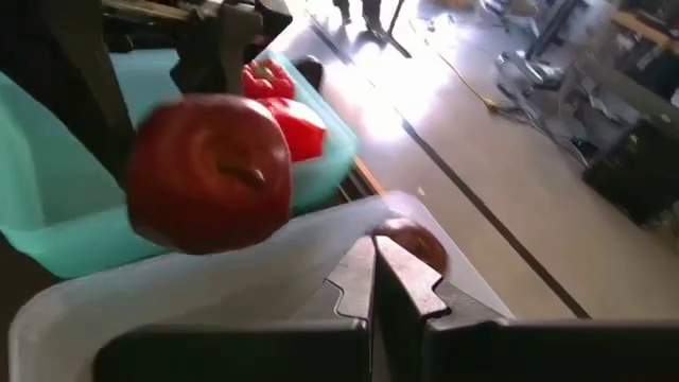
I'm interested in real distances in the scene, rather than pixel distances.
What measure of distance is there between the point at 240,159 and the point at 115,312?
14.6 centimetres

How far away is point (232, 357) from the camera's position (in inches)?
1.36

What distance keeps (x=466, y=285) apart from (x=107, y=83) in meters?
0.238

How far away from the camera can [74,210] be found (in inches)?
10.55

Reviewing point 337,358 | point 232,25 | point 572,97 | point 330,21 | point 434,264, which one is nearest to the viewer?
point 337,358

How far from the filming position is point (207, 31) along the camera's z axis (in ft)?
0.589

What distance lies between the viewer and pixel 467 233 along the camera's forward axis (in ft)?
5.411

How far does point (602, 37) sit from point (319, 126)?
2938mm

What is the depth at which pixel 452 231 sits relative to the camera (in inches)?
64.27

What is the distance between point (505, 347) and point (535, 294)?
1.726 metres

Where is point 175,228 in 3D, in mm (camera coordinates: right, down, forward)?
(-61, 13, 122)

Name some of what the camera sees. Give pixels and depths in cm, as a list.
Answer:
- red peppers (281, 101): 32.6 cm
- teal bin (53, 202): 26.8 cm

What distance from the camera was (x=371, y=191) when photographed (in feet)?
1.151

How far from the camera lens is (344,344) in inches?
1.35

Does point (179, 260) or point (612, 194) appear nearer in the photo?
point (179, 260)

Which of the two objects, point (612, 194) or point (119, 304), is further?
point (612, 194)

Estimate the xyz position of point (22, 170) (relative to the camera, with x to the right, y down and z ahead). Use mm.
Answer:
(-237, -16, 250)

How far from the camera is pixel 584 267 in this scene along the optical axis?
1702mm
